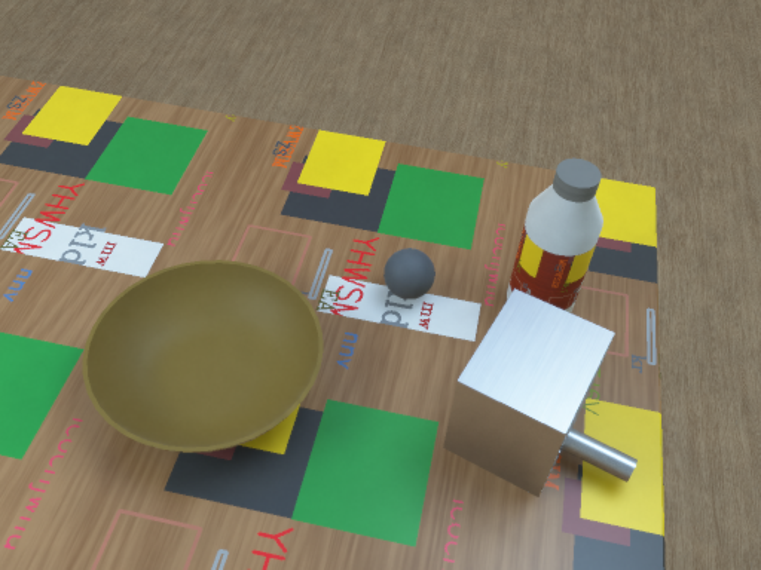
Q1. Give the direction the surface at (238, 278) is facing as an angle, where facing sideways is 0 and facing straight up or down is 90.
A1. 32 deg.

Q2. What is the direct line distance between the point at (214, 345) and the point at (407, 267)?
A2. 15 centimeters.

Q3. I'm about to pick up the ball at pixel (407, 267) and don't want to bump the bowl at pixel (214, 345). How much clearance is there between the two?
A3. 7 centimeters.

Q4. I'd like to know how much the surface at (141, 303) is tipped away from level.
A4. 54 deg.

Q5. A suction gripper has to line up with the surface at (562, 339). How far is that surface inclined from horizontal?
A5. 0 deg.

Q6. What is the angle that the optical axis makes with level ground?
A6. 49 deg.

